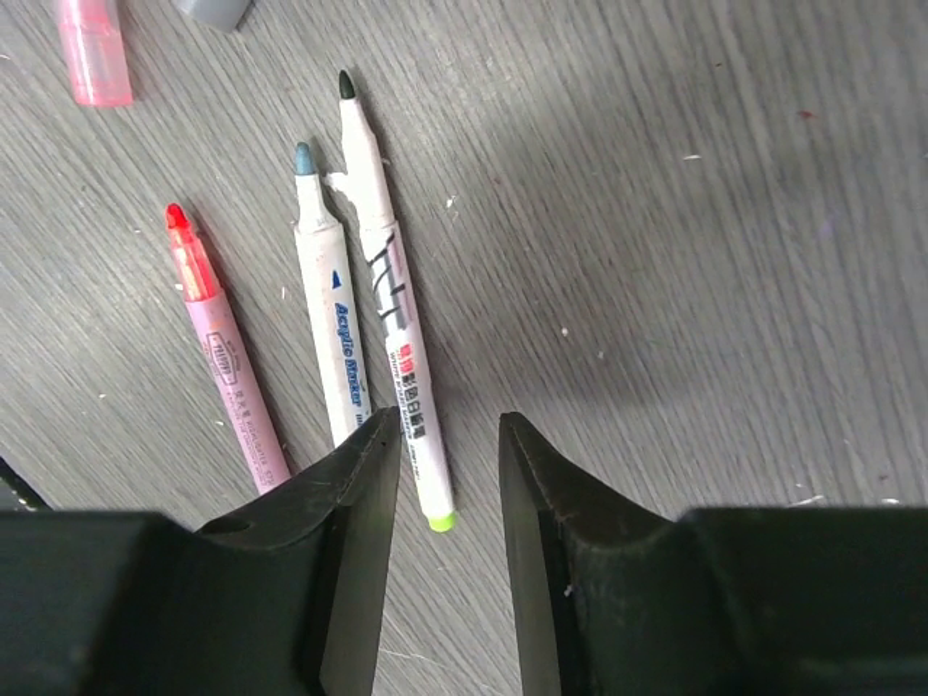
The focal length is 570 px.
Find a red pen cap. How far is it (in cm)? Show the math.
Position in the image: (97, 32)
Endpoints: (65, 57), (122, 47)
Size in the image = sqrt((122 - 65)**2 + (57 - 47)**2) = 58 px
Physical size ~ 1.3 cm
Depth = focal length * physical size / size in the image = 570 * 1.3 / 58 = 12.8 cm
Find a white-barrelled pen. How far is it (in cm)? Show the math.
Position in the image: (321, 232)
Endpoints: (307, 296), (351, 288)
Size in the image = sqrt((351 - 307)**2 + (296 - 288)**2) = 45 px
Physical size ~ 1.2 cm
Depth = focal length * physical size / size in the image = 570 * 1.2 / 45 = 15.2 cm
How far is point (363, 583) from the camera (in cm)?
9.1
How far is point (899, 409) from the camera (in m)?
0.143
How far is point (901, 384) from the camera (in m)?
0.140
